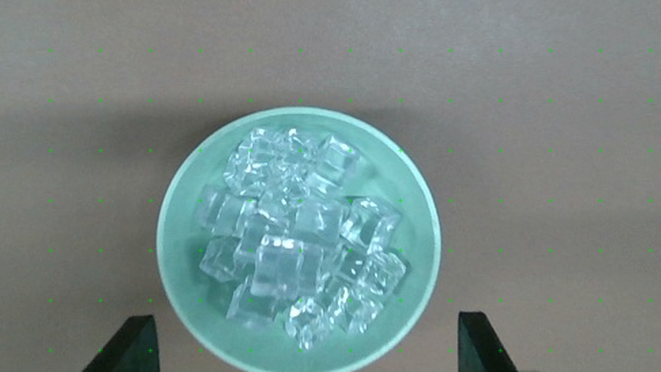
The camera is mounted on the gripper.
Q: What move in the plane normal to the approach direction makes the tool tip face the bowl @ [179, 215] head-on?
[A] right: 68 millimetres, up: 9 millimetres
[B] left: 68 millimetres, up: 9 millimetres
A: [B]
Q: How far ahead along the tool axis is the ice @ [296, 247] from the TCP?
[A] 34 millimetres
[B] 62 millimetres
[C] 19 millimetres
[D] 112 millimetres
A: [D]
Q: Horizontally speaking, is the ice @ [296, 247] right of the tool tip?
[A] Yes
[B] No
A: [B]
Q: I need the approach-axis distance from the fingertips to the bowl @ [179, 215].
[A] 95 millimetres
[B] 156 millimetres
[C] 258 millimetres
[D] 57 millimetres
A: [A]
